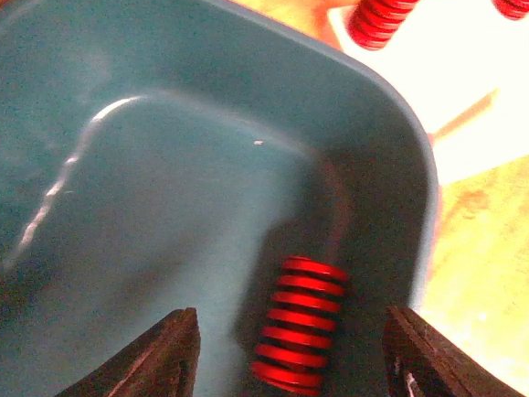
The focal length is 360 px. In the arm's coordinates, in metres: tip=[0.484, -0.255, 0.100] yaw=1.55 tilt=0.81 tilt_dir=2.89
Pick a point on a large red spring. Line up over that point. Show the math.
Large red spring: at (298, 327)
Going straight down, the gripper lands at: (254, 323)
Error right in the image ≈ 0.016 m
Error up in the image ≈ -0.002 m
Image right, in the arm's axes = (cos(yaw), sin(yaw)) = (cos(1.55), sin(1.55)) = (0.021, 1.000)
Image up, in the arm's axes = (-sin(yaw), cos(yaw)) = (-1.000, 0.021)
Move = error right × image right + error up × image up = 0.016 × (0.021, 1.000) + (-0.002) × (-1.000, 0.021) = (0.002, 0.016) m
Target = tip + move = (0.484, -0.255) + (0.002, 0.016) = (0.486, -0.239) m
Distance to move = √(0.002² + 0.016²) = 0.016 m
Lined up to begin with (within 0.02 m)? 0.016 < 0.02, so yes
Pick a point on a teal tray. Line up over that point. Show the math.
Teal tray: at (172, 158)
Going straight down, the gripper lands at: (254, 323)
Error right in the image ≈ -0.043 m
Error up in the image ≈ 0.076 m
Image right, in the arm's axes = (cos(yaw), sin(yaw)) = (cos(1.55), sin(1.55)) = (0.021, 1.000)
Image up, in the arm's axes = (-sin(yaw), cos(yaw)) = (-1.000, 0.021)
Move = error right × image right + error up × image up = -0.043 × (0.021, 1.000) + 0.076 × (-1.000, 0.021) = (-0.077, -0.041) m
Target = tip + move = (0.484, -0.255) + (-0.077, -0.041) = (0.407, -0.296) m
Distance to move = √((-0.077)² + (-0.041)²) = 0.087 m
Lined up to begin with (within 0.02 m)? 0.087 ≥ 0.02, so no
